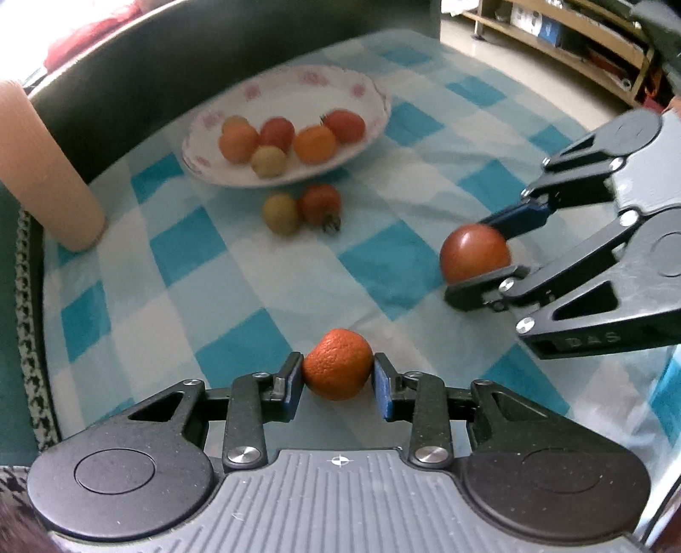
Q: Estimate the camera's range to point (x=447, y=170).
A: That's 23.1 centimeters.
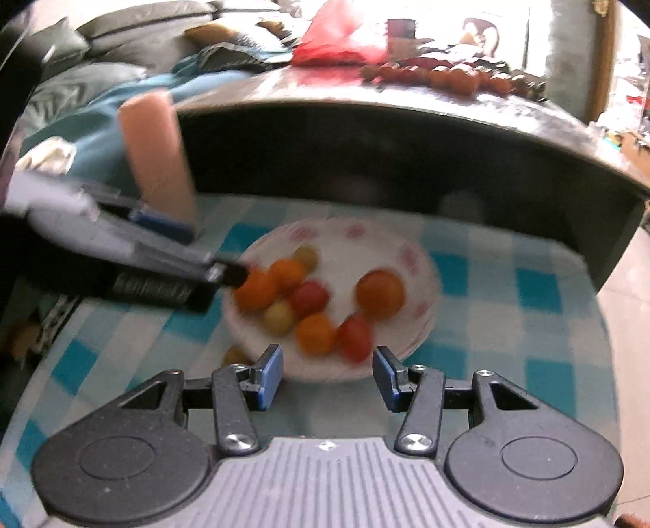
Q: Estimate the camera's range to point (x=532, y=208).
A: That's 27.7 centimeters.
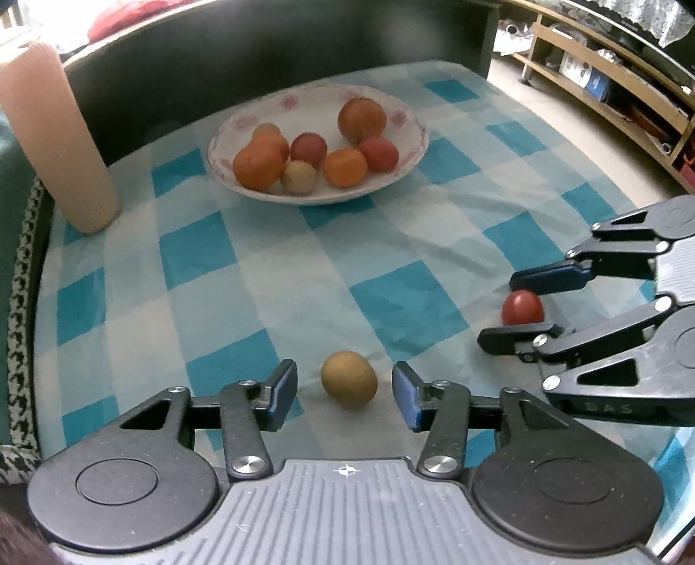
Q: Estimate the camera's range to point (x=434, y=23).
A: That's 31.1 centimeters.
